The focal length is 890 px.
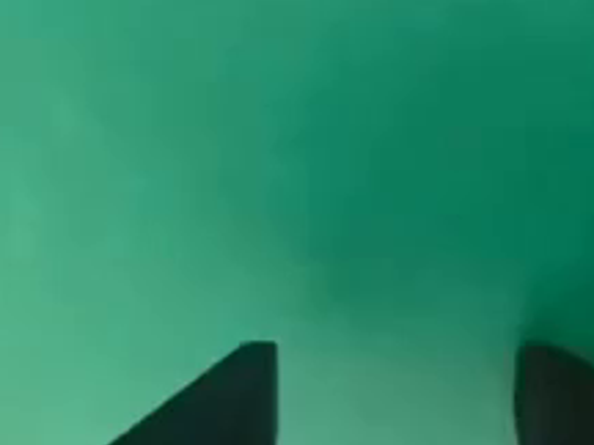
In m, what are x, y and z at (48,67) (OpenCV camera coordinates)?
(-0.033, -0.021, 0.120)

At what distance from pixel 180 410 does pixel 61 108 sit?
5.5 centimetres

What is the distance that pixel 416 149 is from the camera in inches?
4.31

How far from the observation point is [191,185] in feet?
0.393

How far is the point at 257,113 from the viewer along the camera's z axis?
114mm

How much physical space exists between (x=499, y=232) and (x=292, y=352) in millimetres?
33

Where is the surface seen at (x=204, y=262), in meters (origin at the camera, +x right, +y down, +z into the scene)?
(-0.013, 0.006, 0.122)

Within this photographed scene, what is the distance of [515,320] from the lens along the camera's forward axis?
112 mm

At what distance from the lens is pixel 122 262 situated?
126 millimetres

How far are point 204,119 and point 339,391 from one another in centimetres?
4.1

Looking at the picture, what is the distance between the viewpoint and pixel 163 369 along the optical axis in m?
0.129

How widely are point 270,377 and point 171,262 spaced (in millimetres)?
34

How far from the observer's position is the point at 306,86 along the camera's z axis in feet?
0.365

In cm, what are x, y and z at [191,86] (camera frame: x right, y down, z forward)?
(-1.4, -1.8, 11.6)

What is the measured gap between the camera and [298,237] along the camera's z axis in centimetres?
11.7

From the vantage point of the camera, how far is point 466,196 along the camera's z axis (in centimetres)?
10.9

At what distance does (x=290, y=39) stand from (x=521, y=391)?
0.052 metres
